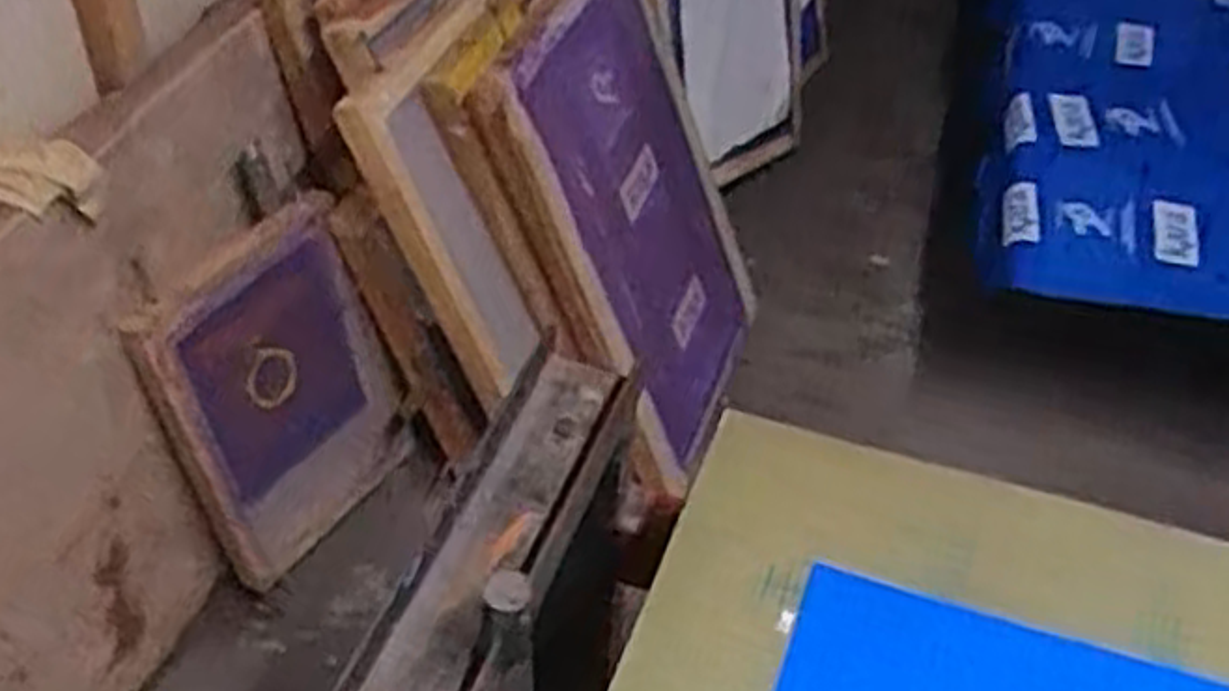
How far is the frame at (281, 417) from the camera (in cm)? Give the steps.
Edge pixels: (215, 252), (344, 516)
Actual size ≈ 34.1 cm
Size in pixels = √((344 − 215)² + (516 − 252)²) = 294 px
Focal length ≈ 1260 px
Depth = focal length × actual size ÷ size in pixels = 1260 × 34.1 ÷ 294 = 146.1 cm
